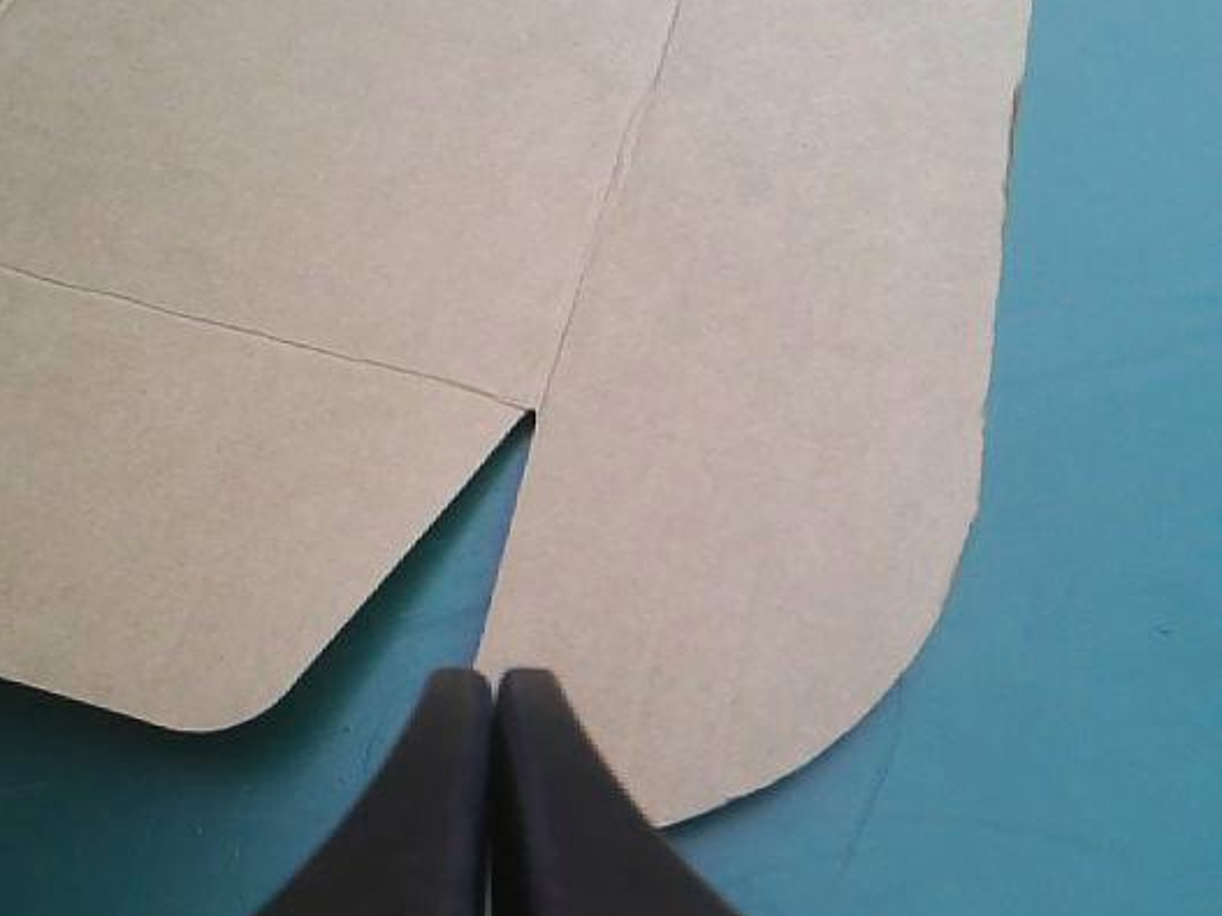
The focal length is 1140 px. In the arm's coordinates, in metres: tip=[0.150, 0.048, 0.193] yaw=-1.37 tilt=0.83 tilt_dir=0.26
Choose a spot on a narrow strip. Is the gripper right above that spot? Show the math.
Narrow strip: pixel (782, 411)
Spot straight below the gripper: (510, 864)
Offset right in the picture ≈ 0.058 m
Offset up in the picture ≈ 0.093 m
Picture right, in the arm's axes = (cos(yaw), sin(yaw)) = (cos(-1.37), sin(-1.37)) = (0.199, -0.980)
Picture up, in the arm's axes = (-sin(yaw), cos(yaw)) = (0.980, 0.199)
Move = offset right × picture right + offset up × picture up = 0.058 × (0.199, -0.980) + 0.093 × (0.980, 0.199) = (0.103, -0.038) m
New position = tip + move = (0.150, 0.048) + (0.103, -0.038) = (0.253, 0.010) m
Length of the move = √(0.103² + (-0.038)²) = 0.110 m
Lined up (within 0.02 m)? 0.110 ≥ 0.02, so no
